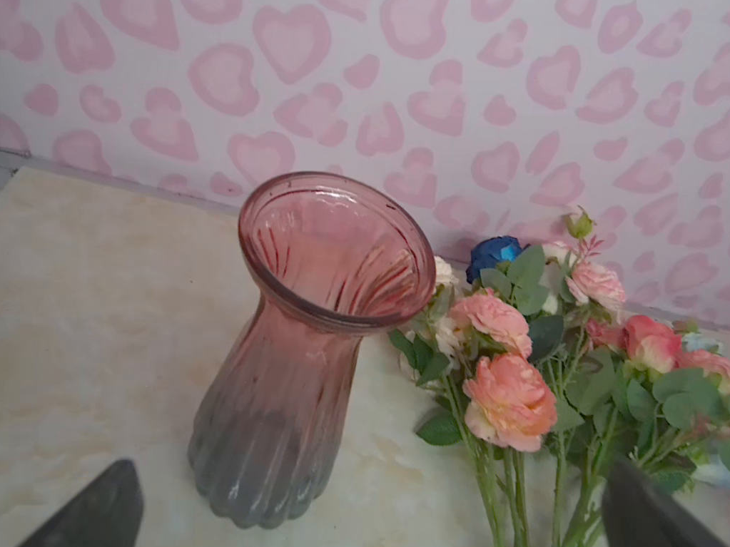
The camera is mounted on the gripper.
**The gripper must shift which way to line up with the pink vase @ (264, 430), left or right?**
left

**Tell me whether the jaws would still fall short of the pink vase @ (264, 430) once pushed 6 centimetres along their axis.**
yes

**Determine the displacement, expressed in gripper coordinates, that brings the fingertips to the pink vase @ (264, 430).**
5.4 centimetres left / 13.0 centimetres down / 12.6 centimetres forward

